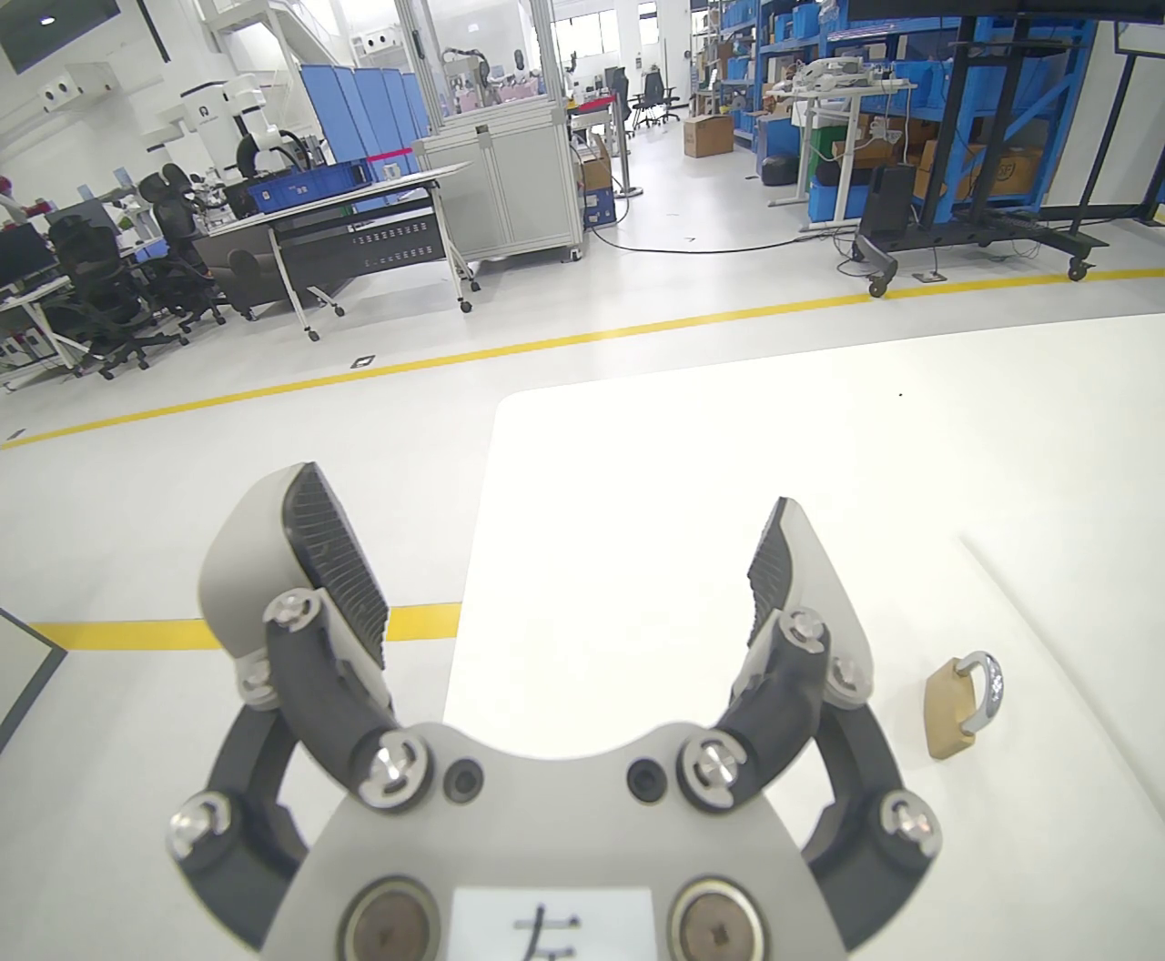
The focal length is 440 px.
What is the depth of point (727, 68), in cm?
472.2
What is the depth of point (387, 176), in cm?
226.7
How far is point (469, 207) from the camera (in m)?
2.519
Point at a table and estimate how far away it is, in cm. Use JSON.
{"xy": [636, 475], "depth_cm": 39.3}
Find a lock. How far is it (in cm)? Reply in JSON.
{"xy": [952, 721], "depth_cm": 20.6}
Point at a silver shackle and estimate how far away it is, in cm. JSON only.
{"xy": [991, 682], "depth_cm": 18.8}
